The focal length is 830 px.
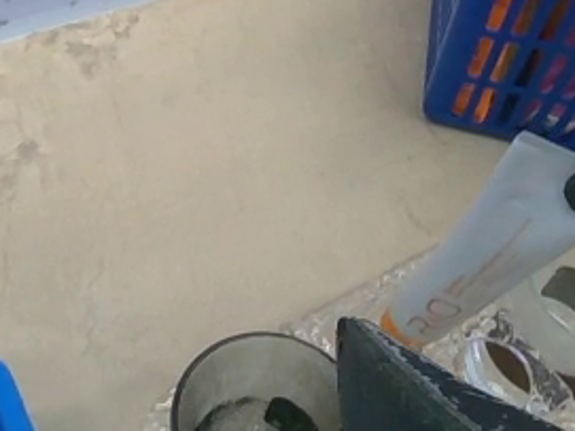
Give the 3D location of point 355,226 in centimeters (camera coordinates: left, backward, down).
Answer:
(-4.2, -55.0, 0.7)

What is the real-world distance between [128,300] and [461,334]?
0.19 metres

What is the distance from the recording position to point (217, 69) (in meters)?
0.61

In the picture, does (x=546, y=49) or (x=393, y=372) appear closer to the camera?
(x=393, y=372)

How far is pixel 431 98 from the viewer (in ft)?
1.95

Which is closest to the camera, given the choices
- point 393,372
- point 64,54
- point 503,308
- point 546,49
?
point 393,372

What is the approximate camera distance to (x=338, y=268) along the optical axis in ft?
1.73

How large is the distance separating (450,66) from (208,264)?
0.21 m

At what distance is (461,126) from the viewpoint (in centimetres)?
61.0

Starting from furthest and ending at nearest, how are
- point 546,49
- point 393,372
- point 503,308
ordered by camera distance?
point 546,49
point 503,308
point 393,372

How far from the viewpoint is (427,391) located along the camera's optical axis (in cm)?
10.9

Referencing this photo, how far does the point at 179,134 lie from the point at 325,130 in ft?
0.34

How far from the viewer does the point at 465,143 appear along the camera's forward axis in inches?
24.02

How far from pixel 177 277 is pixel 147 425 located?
0.316 ft

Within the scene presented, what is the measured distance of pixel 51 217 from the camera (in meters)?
0.51

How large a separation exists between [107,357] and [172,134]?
17.2 cm

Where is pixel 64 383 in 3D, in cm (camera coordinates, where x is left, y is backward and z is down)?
(12.4, -44.9, 9.3)

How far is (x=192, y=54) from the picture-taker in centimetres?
61.5

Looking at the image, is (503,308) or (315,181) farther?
(315,181)

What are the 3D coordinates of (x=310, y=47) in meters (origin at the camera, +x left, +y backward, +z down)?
(-0.016, -0.640, -0.128)

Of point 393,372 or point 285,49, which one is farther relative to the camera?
point 285,49

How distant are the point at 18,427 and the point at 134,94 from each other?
0.30 metres

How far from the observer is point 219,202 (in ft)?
1.77
